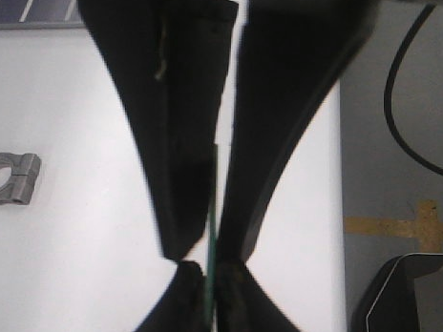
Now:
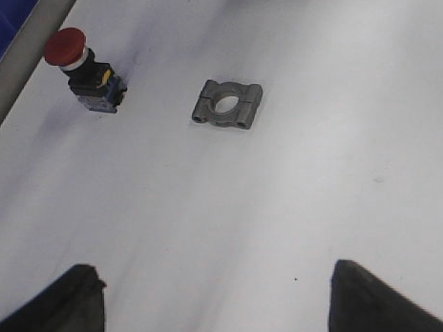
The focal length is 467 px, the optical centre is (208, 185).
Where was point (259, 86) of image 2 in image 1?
[34, 155]
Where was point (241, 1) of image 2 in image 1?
[11, 60]
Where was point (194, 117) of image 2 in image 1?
out of view
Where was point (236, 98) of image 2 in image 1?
[9, 170]
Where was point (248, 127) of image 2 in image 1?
[27, 202]
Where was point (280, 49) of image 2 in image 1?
[57, 111]
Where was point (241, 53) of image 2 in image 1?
[14, 119]
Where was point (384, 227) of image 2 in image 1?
hidden
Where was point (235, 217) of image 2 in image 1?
[16, 312]
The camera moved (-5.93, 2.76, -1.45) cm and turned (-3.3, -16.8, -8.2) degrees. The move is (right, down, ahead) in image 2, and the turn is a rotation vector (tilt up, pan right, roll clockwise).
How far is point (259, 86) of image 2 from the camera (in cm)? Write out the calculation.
Same point in image 1: (34, 155)
Lens distortion: small
Corrected for the turn = (34, 155) rotated by (3.3, 16.8, 8.2) degrees = (185, 117)
Parallax in x = 185 - 259 = -74 px
Pixels from centre = 185 - 208 = -23 px
Depth = (focal length * move right - pixels from centre * move ahead) / parallax = (467 * (-5.93) - (-23) * (-1.45)) / (-74) = (-2769.31 - 33.35) / (-74) = -2802.66 / (-74) = 37.9 cm
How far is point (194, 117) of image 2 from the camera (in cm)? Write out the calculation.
Same point in image 1: out of view, so can't triangulate
Depth: about 39.5 cm
